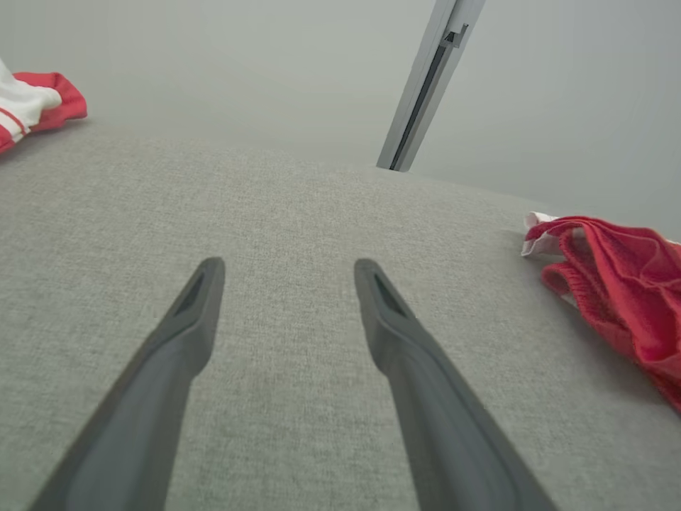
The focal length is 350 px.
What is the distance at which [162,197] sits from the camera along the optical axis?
0.227 m

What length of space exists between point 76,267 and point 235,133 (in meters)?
0.508

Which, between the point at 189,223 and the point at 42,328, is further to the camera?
the point at 189,223

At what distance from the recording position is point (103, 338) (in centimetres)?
14.0

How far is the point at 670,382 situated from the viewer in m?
0.204

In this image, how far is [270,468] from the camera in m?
0.124

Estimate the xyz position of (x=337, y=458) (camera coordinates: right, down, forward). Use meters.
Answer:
(-0.001, 0.077, 0.134)

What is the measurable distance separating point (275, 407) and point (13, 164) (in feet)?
0.840

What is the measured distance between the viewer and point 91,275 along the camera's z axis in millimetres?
162

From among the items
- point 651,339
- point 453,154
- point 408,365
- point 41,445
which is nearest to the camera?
point 408,365

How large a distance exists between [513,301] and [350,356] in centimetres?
12.6

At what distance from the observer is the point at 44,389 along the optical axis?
119mm

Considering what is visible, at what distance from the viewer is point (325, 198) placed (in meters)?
0.283

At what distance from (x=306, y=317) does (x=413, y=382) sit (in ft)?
0.369

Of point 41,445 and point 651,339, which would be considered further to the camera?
point 651,339

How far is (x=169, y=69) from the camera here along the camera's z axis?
0.535 meters

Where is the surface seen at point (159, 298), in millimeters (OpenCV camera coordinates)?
(-89, 21, 163)

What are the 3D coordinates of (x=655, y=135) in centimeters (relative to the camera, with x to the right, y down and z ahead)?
(61.0, -23.4, 70.7)

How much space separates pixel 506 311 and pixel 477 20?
21.14 inches

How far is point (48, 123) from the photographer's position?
26.1 cm

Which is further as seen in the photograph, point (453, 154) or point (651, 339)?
point (453, 154)

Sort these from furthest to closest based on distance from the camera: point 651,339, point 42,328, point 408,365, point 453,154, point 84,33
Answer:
point 453,154
point 84,33
point 651,339
point 42,328
point 408,365

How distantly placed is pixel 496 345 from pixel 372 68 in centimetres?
52.3
